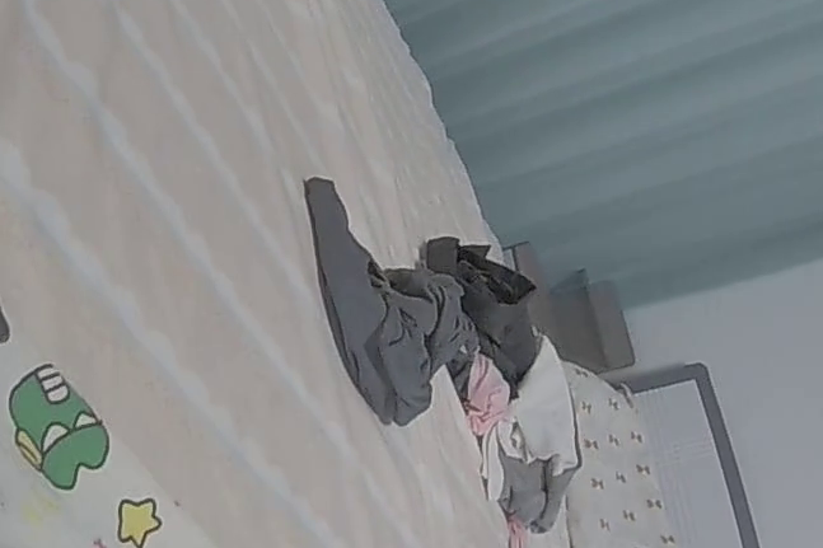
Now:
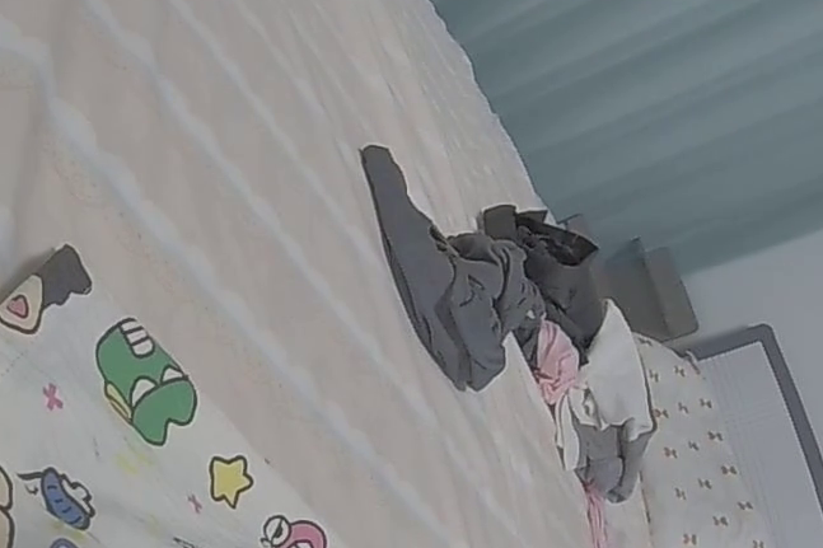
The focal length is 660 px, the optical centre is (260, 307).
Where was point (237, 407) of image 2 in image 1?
[150, 449]
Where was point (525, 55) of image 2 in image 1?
[487, 82]
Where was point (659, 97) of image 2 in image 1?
[615, 134]
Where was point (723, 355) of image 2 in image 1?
[657, 390]
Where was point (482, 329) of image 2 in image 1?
[410, 368]
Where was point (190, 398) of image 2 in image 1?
[102, 442]
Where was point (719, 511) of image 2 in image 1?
[641, 543]
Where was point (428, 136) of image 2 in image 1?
[377, 166]
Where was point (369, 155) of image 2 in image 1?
[312, 188]
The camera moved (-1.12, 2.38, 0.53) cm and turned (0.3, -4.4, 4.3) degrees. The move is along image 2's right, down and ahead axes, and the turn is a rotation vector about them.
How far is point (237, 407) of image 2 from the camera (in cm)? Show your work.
Same point in image 1: (150, 449)
Lens distortion: small
Without the rotation = (150, 449) rotated by (-0.3, 4.4, -4.3) degrees = (212, 457)
Disparity in y = 457 − 407 = 50 px
Pixels from centre = 457 − 307 = 150 px
Depth = (focal length × move down − pixels from centre × move ahead) / disparity = (660 × 2.38 − 150 × 0.53) / 50 = (1570.8 − 79.5) / 50 = 1491.3 / 50 = 29.8 cm
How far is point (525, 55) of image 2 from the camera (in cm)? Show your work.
Same point in image 1: (487, 82)
Lens distortion: too large to triangulate
Depth by eye ≈ 148.6 cm
